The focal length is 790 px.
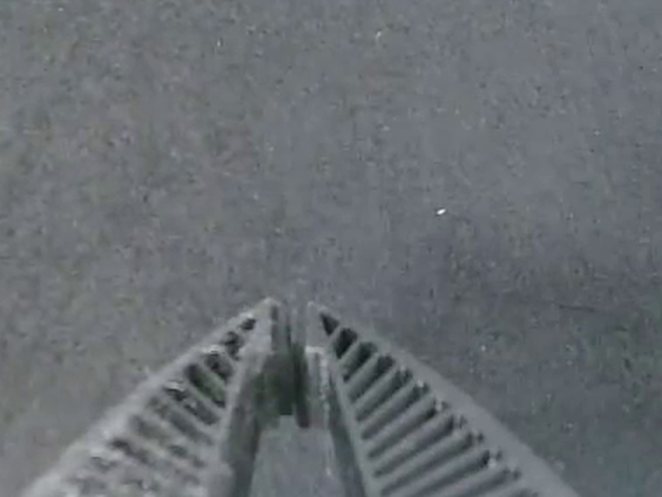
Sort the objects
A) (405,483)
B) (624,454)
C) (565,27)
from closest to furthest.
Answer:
1. (405,483)
2. (624,454)
3. (565,27)

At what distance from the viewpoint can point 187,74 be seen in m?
0.187

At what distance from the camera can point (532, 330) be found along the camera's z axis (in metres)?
0.173

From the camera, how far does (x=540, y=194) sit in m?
0.181

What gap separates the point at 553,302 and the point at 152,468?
10.7 cm

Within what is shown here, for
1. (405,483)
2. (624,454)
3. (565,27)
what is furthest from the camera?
(565,27)

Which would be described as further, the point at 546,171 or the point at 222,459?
the point at 546,171

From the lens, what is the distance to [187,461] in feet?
0.315

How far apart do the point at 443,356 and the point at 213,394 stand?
7.3 centimetres

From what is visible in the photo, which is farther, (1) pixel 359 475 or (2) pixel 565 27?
(2) pixel 565 27

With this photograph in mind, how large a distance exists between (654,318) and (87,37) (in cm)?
14.6

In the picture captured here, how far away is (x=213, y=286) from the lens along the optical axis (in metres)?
0.175

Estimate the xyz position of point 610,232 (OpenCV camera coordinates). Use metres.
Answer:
(0.064, -0.004, 0.179)

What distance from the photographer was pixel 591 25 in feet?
0.629

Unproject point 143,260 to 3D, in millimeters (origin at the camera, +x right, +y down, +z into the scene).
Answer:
(-41, 3, 176)

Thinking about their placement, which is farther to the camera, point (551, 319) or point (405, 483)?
point (551, 319)

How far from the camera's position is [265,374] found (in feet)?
0.393

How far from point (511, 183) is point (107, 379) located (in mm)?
99

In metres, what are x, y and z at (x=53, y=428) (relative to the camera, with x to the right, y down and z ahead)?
(-0.057, 0.037, 0.168)

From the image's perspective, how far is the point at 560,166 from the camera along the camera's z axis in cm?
18.3

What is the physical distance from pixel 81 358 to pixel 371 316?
6.3cm

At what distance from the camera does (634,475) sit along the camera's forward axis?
0.545 ft

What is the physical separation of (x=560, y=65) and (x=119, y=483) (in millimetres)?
144
